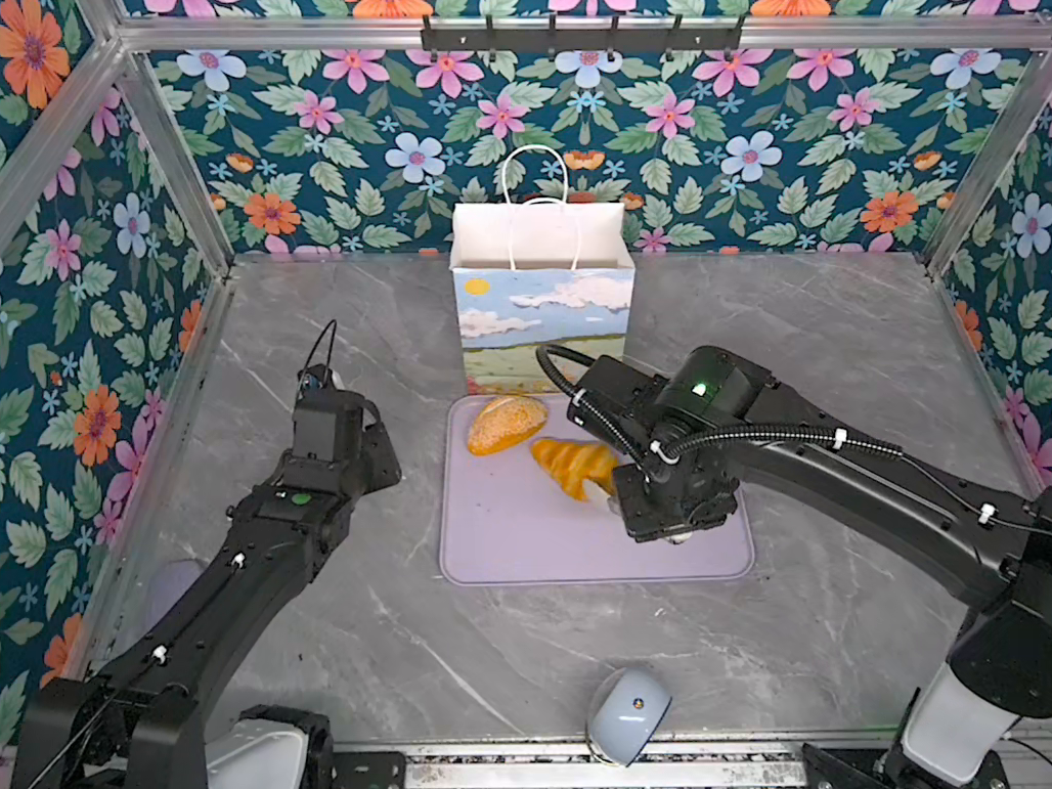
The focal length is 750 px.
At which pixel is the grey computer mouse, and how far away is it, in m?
(628, 707), 0.726 m
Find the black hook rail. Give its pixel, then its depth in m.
(491, 40), 0.939 m
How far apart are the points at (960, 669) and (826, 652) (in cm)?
38.8
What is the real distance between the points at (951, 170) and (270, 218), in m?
1.07
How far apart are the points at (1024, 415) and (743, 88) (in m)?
0.61
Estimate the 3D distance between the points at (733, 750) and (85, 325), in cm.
91.0
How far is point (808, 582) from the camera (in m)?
0.90
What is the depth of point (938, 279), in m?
1.27
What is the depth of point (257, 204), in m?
1.20
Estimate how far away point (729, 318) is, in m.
1.15
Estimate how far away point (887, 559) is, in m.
0.92
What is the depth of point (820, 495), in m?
0.50
